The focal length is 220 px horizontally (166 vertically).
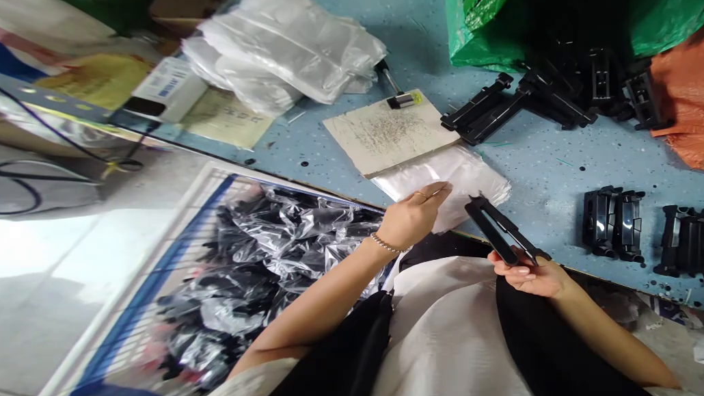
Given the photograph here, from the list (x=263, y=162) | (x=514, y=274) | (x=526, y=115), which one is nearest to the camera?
(x=514, y=274)

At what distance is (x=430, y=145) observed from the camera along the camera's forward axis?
369mm

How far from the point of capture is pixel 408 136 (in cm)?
39.0

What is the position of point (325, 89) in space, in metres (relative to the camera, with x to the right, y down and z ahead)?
(-0.037, -0.235, 0.427)

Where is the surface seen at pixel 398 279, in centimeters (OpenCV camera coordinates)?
(8.6, 22.8, 46.6)

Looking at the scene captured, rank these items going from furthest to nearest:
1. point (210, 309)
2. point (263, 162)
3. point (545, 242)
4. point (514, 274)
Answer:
point (210, 309)
point (263, 162)
point (545, 242)
point (514, 274)

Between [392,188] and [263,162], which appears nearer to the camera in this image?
[392,188]

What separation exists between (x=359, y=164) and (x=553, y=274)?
0.385m

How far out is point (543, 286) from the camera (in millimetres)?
223

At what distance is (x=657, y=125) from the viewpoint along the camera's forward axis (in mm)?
192

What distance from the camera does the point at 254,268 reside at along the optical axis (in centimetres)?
91.6

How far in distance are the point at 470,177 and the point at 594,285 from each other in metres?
0.783

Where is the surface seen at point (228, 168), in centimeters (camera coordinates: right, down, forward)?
(-30.5, -10.7, 85.4)

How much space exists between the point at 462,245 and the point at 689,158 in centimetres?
50.2

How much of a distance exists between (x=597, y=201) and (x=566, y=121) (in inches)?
8.46

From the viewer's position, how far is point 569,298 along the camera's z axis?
20.4 cm

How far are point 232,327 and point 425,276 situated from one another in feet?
1.988

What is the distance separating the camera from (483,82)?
37.6cm

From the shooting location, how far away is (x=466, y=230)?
34.3 cm

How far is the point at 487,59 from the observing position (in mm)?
360

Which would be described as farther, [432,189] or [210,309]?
[210,309]

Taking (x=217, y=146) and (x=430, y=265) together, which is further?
(x=217, y=146)

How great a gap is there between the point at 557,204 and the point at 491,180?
14.2 centimetres
